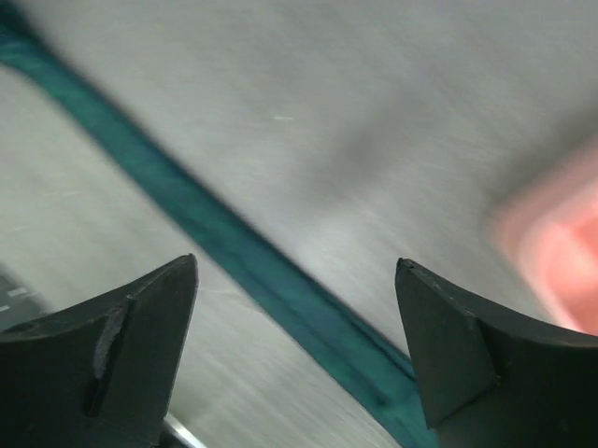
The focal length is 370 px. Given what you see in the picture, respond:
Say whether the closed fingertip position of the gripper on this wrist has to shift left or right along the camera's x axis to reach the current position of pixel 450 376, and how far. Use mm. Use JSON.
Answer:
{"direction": "right", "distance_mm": 42}

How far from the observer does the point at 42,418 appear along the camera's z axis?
2.59 inches

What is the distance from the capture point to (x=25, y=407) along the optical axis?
6.1 centimetres

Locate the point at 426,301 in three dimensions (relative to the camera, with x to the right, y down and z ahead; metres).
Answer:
(0.039, 0.024, 0.113)

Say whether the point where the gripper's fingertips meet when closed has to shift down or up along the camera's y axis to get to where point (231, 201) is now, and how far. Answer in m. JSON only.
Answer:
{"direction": "up", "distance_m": 0.037}

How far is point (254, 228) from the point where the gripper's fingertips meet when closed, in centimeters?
17.6

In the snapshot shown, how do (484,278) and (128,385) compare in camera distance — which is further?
(484,278)

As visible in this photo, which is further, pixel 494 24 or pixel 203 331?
pixel 203 331

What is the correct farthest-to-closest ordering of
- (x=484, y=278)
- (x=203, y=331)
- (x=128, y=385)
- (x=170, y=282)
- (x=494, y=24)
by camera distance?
1. (x=203, y=331)
2. (x=484, y=278)
3. (x=494, y=24)
4. (x=170, y=282)
5. (x=128, y=385)

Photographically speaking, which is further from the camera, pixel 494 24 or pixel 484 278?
pixel 484 278

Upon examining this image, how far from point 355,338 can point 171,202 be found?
203mm

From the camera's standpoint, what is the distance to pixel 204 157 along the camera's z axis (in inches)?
12.24

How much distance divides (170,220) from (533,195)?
30.9 cm

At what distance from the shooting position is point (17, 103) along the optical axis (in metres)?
0.311

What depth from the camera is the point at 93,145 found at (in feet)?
1.030

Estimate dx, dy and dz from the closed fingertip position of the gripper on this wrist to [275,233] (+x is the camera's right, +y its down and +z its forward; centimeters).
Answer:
(-1.9, -0.9, 17.2)

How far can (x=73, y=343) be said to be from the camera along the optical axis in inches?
2.77

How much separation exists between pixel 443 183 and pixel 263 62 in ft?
0.581

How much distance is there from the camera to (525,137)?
292 mm

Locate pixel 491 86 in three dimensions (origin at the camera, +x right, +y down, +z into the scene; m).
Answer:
(0.151, -0.108, 0.286)

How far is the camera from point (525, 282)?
1.032 ft

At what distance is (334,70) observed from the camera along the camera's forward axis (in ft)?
0.954

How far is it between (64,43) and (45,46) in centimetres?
1.6

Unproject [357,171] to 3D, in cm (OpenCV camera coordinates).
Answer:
(4.8, -4.4, 30.6)

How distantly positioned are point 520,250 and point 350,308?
15.4 cm

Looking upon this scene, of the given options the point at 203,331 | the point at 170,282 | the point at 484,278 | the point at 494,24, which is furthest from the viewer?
the point at 203,331

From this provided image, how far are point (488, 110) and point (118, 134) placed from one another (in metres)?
0.303
